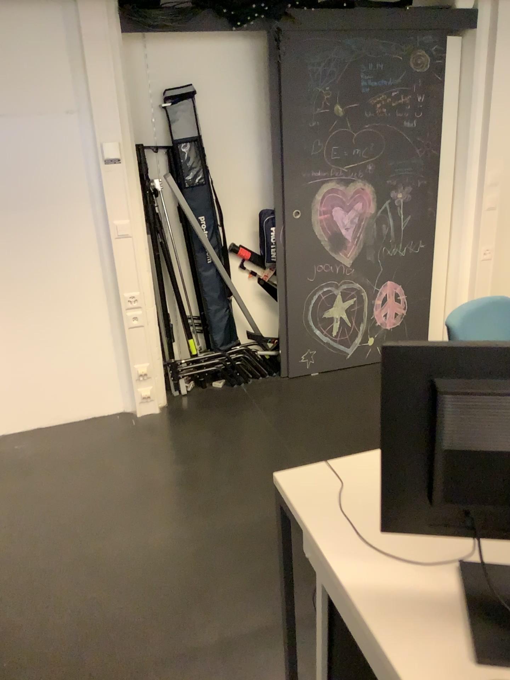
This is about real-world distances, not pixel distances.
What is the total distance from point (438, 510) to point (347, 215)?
270 centimetres

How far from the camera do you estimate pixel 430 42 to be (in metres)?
3.24

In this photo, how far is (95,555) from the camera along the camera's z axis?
222 centimetres

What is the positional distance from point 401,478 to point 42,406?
2692 millimetres

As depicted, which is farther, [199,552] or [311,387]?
[311,387]

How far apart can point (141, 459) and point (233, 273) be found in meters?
1.38

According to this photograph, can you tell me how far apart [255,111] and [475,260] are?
5.65ft

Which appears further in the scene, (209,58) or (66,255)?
(209,58)

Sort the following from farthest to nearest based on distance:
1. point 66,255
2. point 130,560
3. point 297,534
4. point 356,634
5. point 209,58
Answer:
point 209,58 → point 66,255 → point 130,560 → point 297,534 → point 356,634

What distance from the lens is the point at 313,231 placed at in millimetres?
3375

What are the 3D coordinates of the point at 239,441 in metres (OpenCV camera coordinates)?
(-0.08, 0.57, 2.98)

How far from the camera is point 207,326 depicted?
358 centimetres

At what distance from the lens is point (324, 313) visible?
3594 millimetres

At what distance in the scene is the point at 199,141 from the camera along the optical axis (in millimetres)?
3256

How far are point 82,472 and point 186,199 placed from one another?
1.60m

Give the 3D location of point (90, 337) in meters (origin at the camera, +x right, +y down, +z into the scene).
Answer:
(-0.92, 0.03, 3.17)

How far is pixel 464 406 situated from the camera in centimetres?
86

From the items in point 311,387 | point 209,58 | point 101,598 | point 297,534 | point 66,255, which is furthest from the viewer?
point 311,387

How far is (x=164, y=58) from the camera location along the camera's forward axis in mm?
3135

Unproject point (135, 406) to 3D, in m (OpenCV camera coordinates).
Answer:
(-0.70, 0.44, 3.34)

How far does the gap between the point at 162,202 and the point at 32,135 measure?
76cm

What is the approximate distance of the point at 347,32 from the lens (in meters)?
3.07

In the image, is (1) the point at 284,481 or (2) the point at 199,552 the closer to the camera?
(1) the point at 284,481
